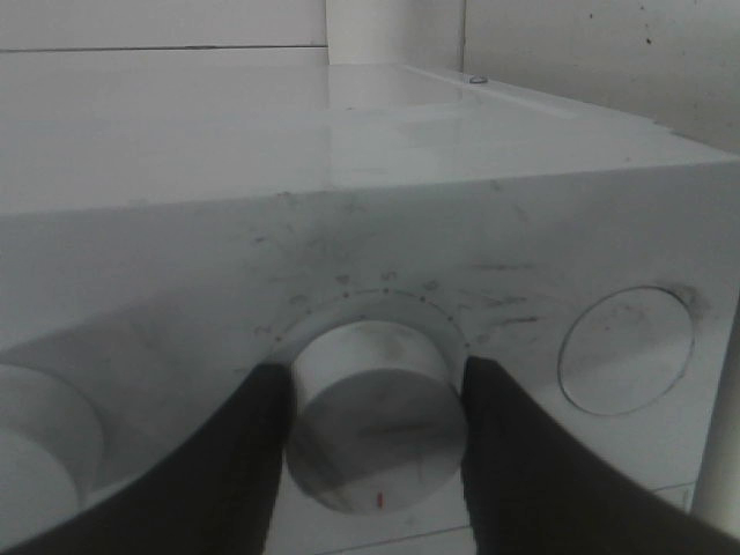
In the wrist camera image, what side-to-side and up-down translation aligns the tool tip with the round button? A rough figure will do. 61 mm right and 1 mm up should do it.
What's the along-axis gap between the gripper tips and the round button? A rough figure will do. 19 mm in the pointing direction.
